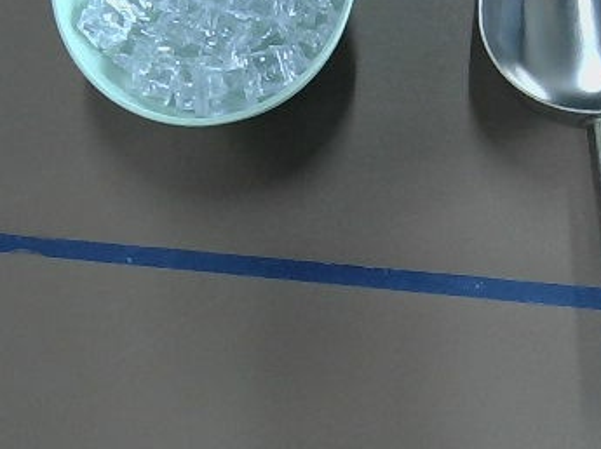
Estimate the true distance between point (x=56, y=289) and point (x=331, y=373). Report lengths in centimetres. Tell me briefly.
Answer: The segment joining point (x=56, y=289) and point (x=331, y=373) has a length of 14.5 centimetres.
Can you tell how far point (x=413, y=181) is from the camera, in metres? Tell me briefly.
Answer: Relative to the camera, point (x=413, y=181) sits at a depth of 0.379 metres.
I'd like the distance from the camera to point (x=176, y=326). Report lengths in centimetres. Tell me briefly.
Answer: Point (x=176, y=326) is at a depth of 39.6 centimetres.
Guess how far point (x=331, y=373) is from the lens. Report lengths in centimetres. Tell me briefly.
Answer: Seen from the camera, point (x=331, y=373) lies at a depth of 38.1 centimetres.
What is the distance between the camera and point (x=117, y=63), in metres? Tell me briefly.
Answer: From the viewpoint of this photo, point (x=117, y=63) is 0.361 metres away.
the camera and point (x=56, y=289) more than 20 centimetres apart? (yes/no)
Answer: yes
